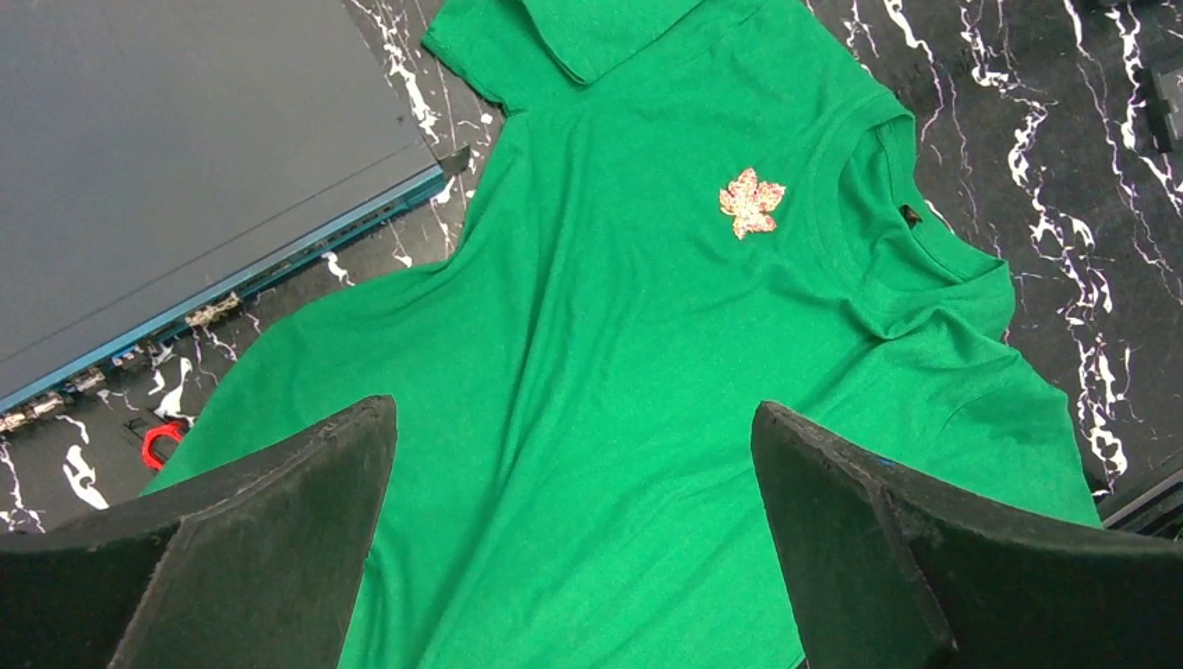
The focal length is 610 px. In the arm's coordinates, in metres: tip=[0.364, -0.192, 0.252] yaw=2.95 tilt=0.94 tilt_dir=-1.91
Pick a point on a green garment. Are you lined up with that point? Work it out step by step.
Green garment: at (581, 351)
Where the gripper would land if lowered vertically: (502, 384)
Error right in the image ≈ 0.049 m
Error up in the image ≈ 0.021 m
Image right, in the arm's axes = (cos(yaw), sin(yaw)) = (cos(2.95), sin(2.95)) = (-0.982, 0.190)
Image up, in the arm's axes = (-sin(yaw), cos(yaw)) = (-0.190, -0.982)
Move = error right * image right + error up * image up = 0.049 * (-0.982, 0.190) + 0.021 * (-0.190, -0.982) = (-0.052, -0.011) m
Target = tip + move = (0.364, -0.192) + (-0.052, -0.011) = (0.312, -0.203) m
Length of the move = sqrt((-0.052)^2 + (-0.011)^2) = 0.053 m
Lined up (within 0.02 m)? 0.053 >= 0.02, so no
